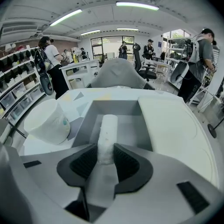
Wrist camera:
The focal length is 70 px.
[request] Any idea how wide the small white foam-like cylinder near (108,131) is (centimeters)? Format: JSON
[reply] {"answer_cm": 3.1}
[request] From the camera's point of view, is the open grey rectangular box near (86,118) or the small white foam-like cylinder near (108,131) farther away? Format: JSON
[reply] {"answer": "open grey rectangular box"}
